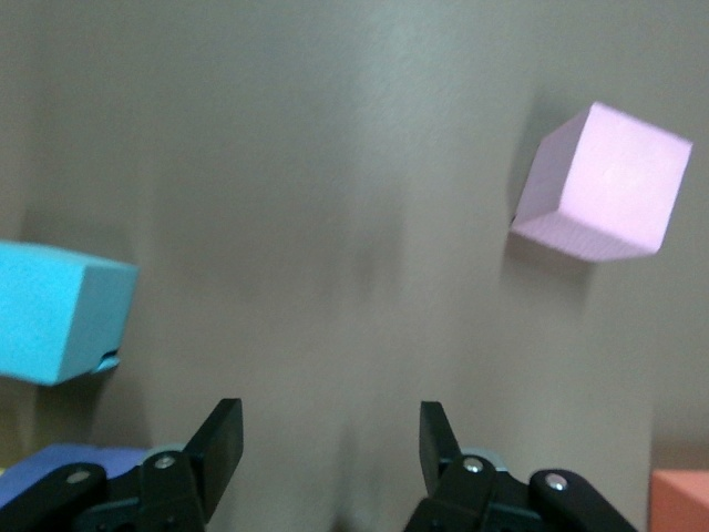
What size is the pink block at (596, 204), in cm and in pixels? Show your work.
True span ≈ 8.9 cm
Opposite edges: (578, 257), (628, 115)
Apparent span = sqrt((628 - 578)^2 + (257 - 115)^2) = 151 px
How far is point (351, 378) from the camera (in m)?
0.27
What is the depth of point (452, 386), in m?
0.28
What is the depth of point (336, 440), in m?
0.27
